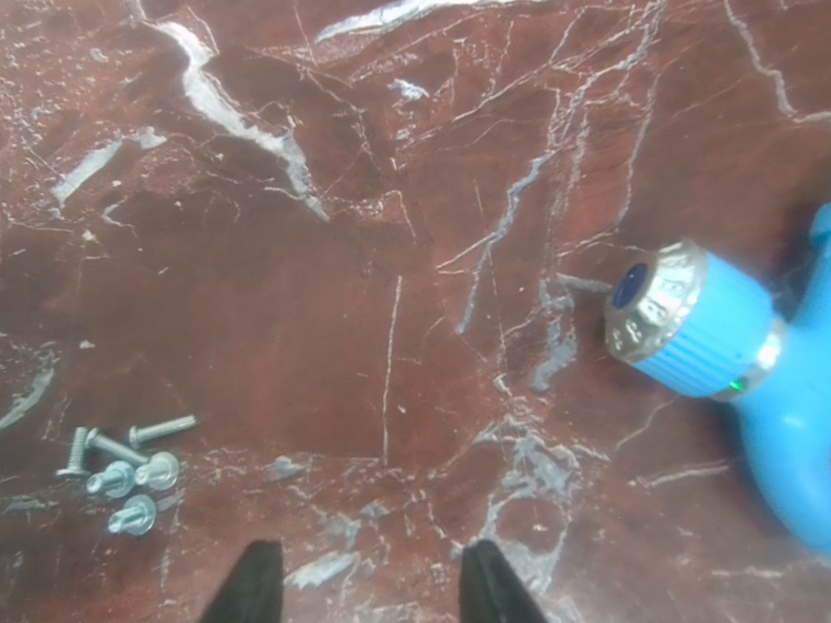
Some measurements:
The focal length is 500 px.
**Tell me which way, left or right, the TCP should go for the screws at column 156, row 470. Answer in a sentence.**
The screws at column 156, row 470 lie to the gripper's left.

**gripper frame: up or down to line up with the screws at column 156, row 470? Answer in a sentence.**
It's down.

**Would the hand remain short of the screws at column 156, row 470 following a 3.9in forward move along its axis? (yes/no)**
no

